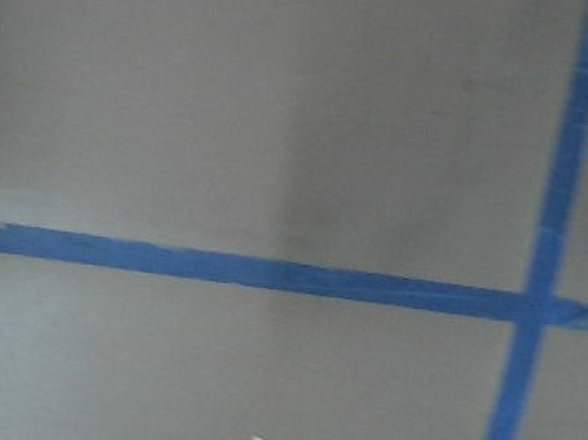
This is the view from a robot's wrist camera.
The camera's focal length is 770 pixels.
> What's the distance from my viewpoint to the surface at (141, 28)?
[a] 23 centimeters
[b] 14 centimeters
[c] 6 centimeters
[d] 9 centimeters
[a]
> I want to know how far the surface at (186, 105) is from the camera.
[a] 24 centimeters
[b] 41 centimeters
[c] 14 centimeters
[a]
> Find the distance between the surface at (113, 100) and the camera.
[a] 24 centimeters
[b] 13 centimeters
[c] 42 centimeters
[a]
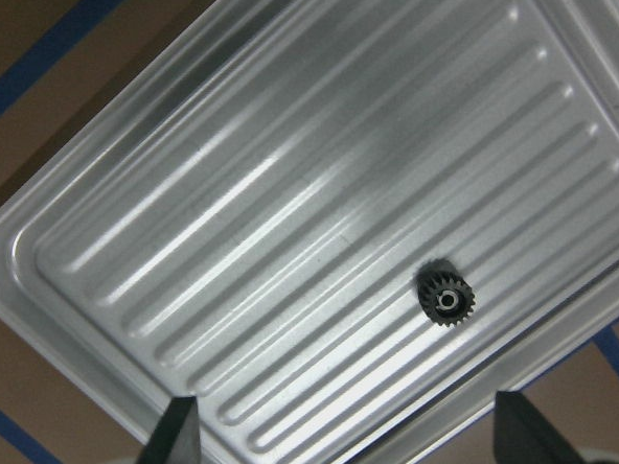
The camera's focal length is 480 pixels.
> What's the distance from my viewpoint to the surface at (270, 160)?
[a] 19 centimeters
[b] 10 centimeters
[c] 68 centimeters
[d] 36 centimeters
[a]
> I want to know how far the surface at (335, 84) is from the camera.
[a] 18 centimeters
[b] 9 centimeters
[a]
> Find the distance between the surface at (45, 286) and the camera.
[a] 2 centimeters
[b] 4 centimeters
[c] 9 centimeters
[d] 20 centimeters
[d]
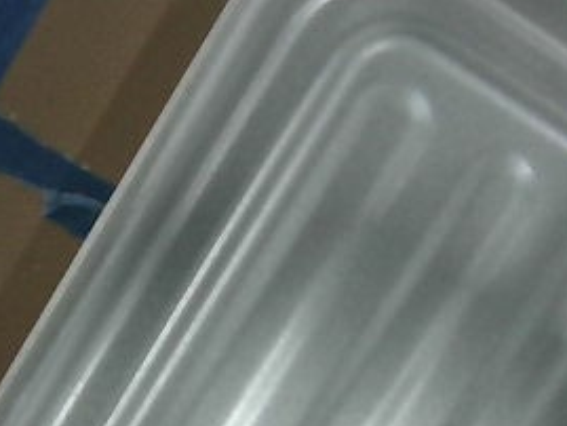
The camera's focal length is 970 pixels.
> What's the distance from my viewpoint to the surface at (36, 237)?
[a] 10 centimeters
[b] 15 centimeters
[b]
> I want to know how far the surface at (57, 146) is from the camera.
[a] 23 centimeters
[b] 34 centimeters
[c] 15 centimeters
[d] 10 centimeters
[c]
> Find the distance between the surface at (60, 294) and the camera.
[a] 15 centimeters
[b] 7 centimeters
[a]
